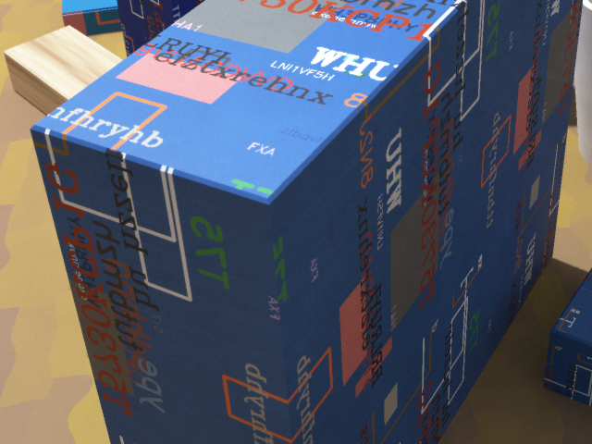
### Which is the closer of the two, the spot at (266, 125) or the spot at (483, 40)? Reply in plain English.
It's the spot at (266, 125).

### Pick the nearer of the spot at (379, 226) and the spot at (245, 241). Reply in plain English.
The spot at (245, 241) is closest.

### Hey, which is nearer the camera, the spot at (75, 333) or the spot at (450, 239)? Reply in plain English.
It looks like the spot at (450, 239) is nearer.

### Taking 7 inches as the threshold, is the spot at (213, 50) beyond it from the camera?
yes

